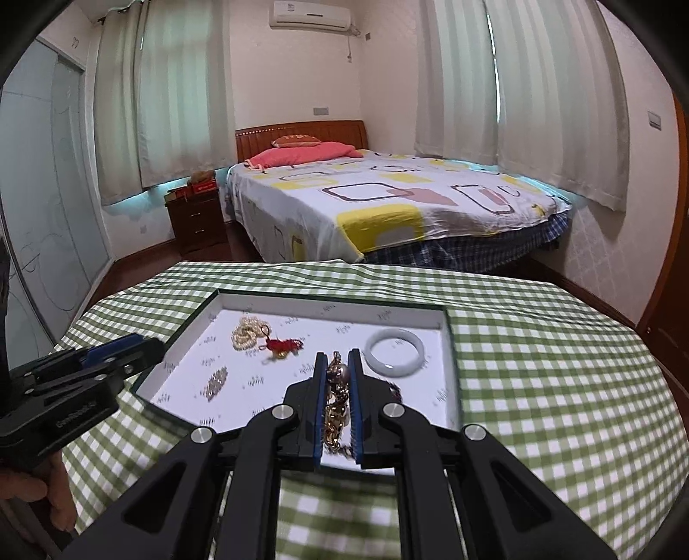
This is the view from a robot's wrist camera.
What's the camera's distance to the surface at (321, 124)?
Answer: 2.24 metres
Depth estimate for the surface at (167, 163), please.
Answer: 1.71 metres
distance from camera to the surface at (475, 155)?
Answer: 1.39 metres
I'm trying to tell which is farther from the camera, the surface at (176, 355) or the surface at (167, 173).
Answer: the surface at (167, 173)
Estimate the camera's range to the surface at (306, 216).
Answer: 0.62 metres
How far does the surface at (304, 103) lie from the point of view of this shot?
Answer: 2.09 metres
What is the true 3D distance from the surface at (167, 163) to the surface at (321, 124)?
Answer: 1.52 metres
